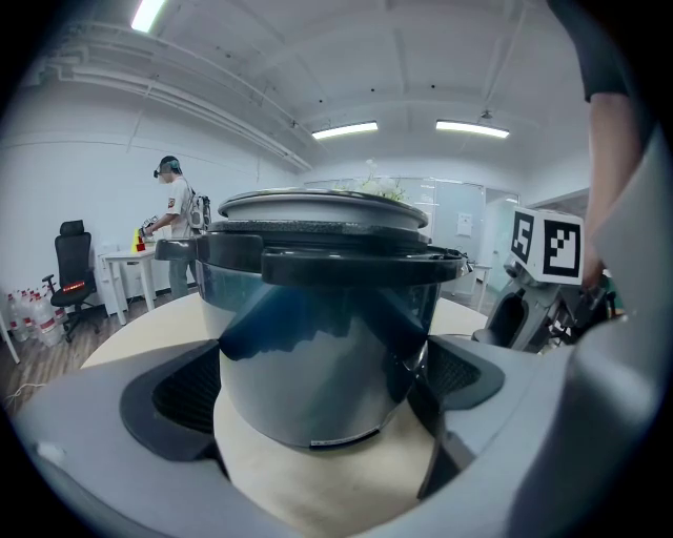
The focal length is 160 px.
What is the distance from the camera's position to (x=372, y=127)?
2.165 metres

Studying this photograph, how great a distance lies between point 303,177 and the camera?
13.736 ft

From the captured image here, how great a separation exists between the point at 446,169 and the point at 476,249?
1911 mm

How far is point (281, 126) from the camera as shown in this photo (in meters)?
3.009

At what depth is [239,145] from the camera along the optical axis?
245.4 centimetres

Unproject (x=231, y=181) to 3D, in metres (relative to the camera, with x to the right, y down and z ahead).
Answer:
(-1.966, -1.657, 2.534)

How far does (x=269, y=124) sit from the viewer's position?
107.65 inches

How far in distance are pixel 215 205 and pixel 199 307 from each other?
289.9cm

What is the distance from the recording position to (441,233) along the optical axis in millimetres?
3077

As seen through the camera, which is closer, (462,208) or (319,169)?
(462,208)

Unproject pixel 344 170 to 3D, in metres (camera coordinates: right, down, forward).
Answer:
(0.273, -2.479, 3.709)

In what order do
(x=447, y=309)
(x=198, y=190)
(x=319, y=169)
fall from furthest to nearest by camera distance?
(x=319, y=169), (x=198, y=190), (x=447, y=309)

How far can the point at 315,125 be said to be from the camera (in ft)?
10.185

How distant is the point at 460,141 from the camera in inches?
96.94

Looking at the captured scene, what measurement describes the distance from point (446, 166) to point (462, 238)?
1.654 m

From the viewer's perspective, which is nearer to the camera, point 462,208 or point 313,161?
point 462,208

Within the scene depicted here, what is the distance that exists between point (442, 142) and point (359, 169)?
6.941ft
